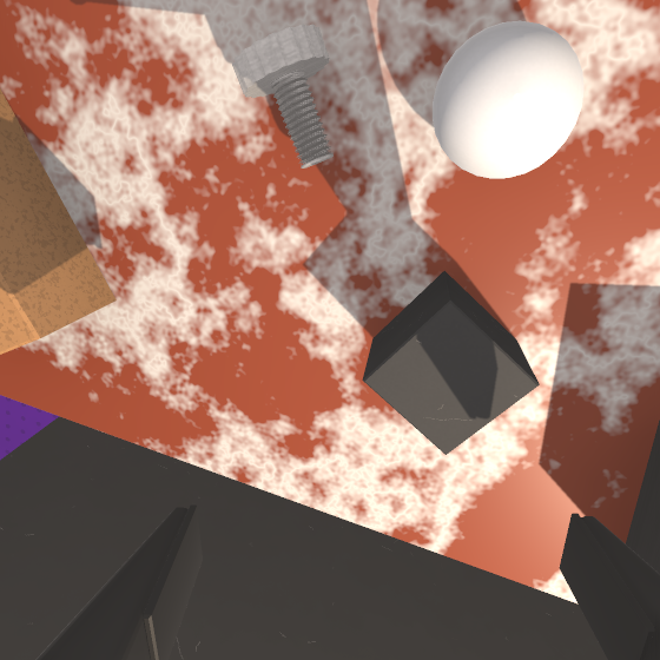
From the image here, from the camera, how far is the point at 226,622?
0.498 meters

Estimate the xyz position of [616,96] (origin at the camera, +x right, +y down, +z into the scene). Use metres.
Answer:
(0.074, -0.060, 0.122)

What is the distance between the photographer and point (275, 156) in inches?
5.59

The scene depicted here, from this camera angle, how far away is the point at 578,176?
0.130m

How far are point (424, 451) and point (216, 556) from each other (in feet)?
1.595

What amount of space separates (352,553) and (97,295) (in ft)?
1.864

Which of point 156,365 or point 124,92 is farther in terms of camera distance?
point 156,365

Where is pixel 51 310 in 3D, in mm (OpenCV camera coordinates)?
(-83, -6, 141)

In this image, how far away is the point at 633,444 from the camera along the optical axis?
154mm

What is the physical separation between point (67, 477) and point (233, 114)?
2.015 ft

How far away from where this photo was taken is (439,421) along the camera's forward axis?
0.128 m

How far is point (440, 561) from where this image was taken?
654 millimetres

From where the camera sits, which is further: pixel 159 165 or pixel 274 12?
pixel 159 165

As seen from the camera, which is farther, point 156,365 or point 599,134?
point 156,365

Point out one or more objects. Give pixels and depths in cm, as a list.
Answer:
- cube [448, 364]: 12.2 cm
- bolt [285, 78]: 11.9 cm
- ball [508, 99]: 9.7 cm

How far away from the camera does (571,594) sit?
0.591 feet

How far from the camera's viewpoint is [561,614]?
63.0 cm

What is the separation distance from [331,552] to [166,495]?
230 mm
